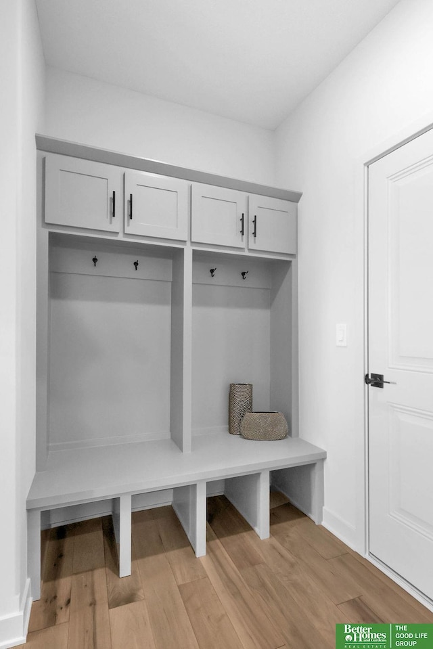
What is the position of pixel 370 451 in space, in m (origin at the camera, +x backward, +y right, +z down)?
(-1.86, 0.80, 0.66)

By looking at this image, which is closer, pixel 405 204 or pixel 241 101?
pixel 405 204

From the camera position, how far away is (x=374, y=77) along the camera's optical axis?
1847mm

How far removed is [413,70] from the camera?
64.2 inches

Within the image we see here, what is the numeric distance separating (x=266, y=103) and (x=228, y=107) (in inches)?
10.4

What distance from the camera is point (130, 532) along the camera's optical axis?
5.66ft

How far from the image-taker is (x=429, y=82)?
5.12ft

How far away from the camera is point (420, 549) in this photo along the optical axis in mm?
1584

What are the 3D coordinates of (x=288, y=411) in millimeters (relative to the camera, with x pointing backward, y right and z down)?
(-2457, 492, 592)

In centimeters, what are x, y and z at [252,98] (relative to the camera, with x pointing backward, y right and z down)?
(-243, 24, -153)

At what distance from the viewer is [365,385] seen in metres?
1.89

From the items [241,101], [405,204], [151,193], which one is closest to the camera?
[405,204]

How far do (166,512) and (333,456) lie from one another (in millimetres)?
1104

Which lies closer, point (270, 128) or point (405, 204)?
point (405, 204)

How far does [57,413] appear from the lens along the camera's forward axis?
217cm

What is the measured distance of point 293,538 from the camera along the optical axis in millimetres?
2016

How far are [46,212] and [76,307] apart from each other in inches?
23.6

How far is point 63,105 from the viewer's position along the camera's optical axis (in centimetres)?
220

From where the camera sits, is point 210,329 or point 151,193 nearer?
point 151,193

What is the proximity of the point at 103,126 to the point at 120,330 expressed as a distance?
1.30 meters

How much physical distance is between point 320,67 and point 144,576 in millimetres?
2911

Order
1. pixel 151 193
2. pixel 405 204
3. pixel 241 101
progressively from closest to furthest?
pixel 405 204, pixel 151 193, pixel 241 101

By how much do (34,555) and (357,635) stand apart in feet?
4.44
